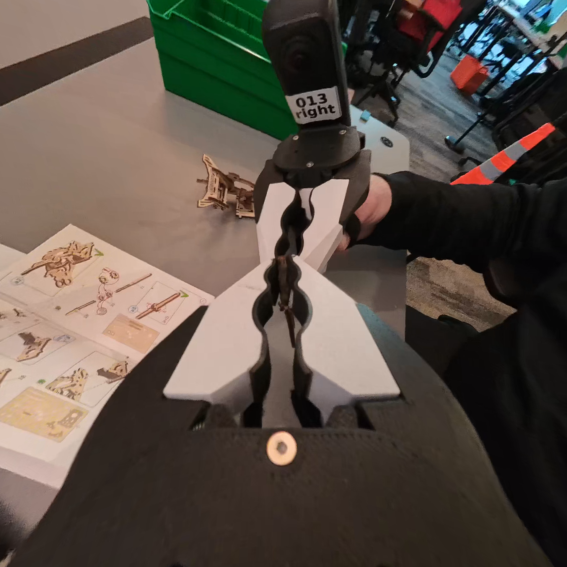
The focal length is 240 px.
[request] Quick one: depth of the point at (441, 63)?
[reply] 148.5 inches.
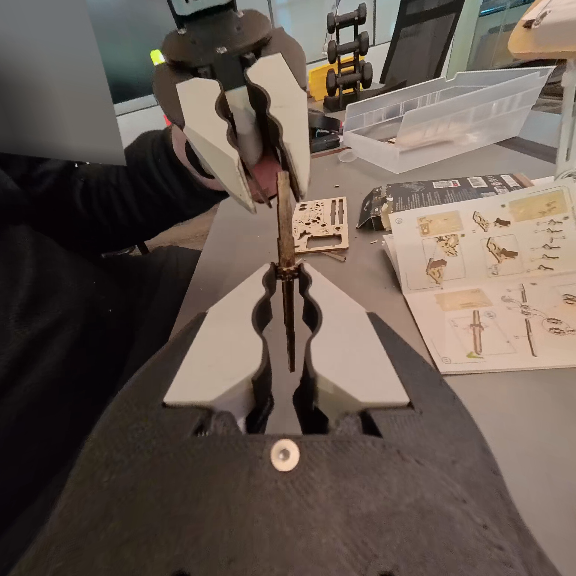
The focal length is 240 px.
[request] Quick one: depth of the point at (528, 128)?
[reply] 19.6 inches.
